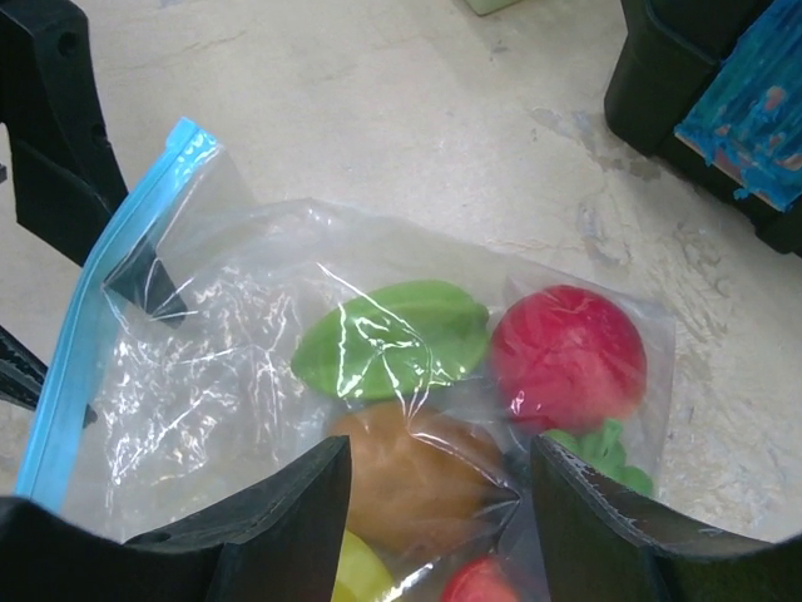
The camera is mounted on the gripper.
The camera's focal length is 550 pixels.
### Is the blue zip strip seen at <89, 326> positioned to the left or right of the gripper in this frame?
Left.

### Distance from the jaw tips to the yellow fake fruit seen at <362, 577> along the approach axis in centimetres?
0.7 centimeters.

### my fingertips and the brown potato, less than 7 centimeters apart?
No.

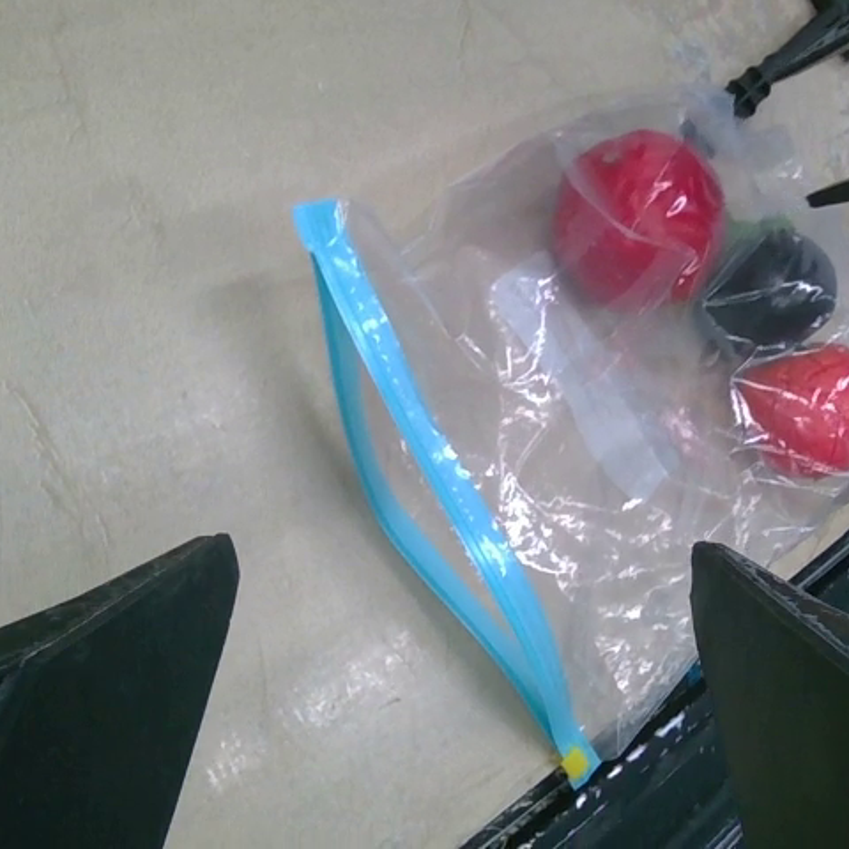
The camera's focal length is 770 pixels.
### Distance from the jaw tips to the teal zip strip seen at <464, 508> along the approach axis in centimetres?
6.6 centimeters.

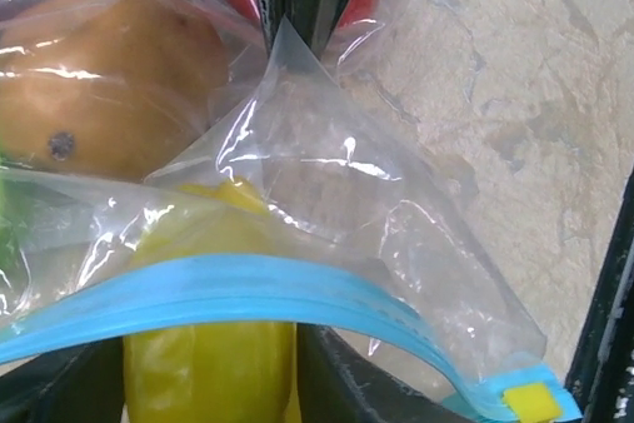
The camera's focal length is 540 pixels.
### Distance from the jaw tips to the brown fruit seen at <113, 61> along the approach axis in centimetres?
5.4 centimeters.

